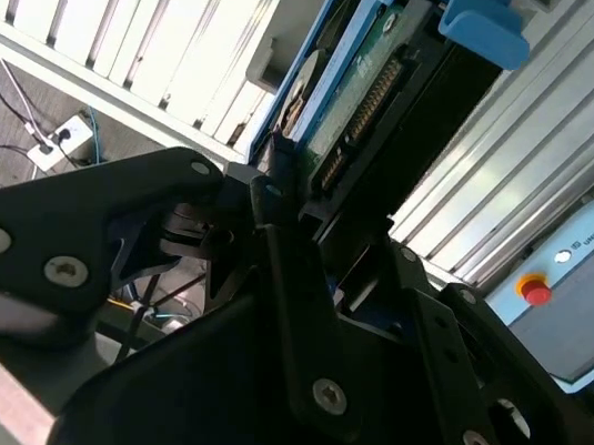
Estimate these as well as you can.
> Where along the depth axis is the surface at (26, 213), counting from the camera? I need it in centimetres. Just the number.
7.3
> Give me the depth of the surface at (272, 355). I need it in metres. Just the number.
0.072
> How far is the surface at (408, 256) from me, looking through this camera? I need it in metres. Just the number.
0.127
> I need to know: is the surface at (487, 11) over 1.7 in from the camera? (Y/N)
Y
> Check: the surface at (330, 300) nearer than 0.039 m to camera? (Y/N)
N
